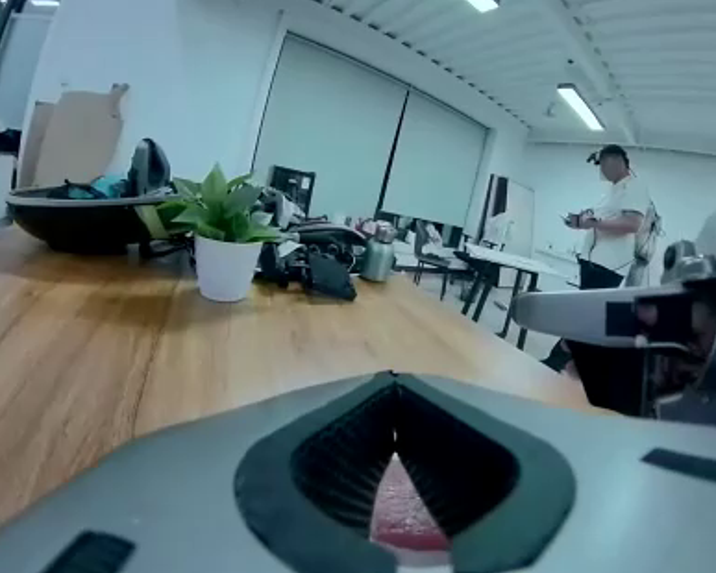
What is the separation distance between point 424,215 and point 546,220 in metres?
2.048

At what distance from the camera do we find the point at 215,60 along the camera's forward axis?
2.076 metres

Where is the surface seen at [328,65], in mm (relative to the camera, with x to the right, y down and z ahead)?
(-412, -2504, 2600)

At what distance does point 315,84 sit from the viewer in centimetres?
264.5

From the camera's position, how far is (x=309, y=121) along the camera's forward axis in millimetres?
2824

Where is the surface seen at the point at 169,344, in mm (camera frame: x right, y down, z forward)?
(-215, 72, 298)

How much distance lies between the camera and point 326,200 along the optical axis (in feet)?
10.936

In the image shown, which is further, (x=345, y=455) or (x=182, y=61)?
(x=182, y=61)

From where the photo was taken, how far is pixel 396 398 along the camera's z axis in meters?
0.105

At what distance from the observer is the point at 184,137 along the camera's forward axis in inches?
90.37

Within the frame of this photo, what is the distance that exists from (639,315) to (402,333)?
14.18 inches

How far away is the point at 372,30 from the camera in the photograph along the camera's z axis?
7.989ft

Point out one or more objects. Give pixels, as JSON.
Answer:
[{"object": "meat", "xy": [404, 507]}, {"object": "person", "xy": [611, 211]}]

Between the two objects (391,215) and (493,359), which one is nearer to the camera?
(493,359)

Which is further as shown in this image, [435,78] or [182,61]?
[435,78]

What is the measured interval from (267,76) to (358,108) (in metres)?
1.141

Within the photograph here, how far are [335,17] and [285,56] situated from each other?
2.398ft

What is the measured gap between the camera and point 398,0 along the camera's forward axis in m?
1.810
